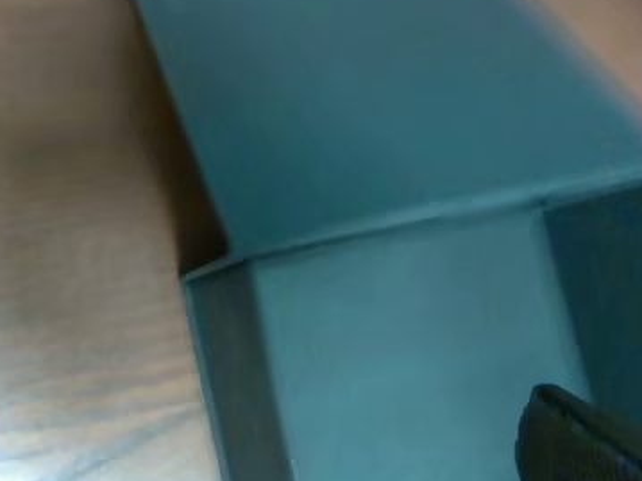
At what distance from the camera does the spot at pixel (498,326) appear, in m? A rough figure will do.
Measured from the camera, the spot at pixel (498,326) is 0.31 m away.
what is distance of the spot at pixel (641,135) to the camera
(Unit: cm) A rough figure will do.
The spot at pixel (641,135) sits 26 cm from the camera.
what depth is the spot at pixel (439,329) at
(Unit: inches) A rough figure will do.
Looking through the camera, the spot at pixel (439,329) is about 12 in away.
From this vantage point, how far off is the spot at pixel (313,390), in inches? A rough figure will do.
From the lens, the spot at pixel (313,390) is about 10 in away.
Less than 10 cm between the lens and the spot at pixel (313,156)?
no
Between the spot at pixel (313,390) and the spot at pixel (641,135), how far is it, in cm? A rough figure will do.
The distance of the spot at pixel (641,135) from the spot at pixel (313,390) is about 18 cm.
